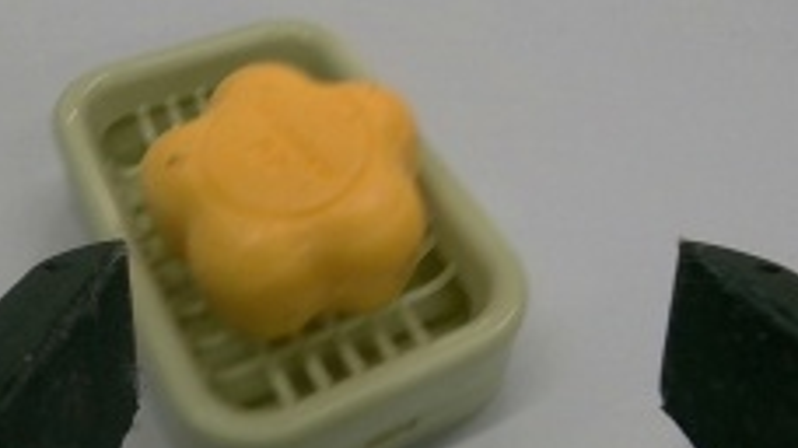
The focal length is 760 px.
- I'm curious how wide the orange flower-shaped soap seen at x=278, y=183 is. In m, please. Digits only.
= 0.060
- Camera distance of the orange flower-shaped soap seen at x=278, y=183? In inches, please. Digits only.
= 6.4
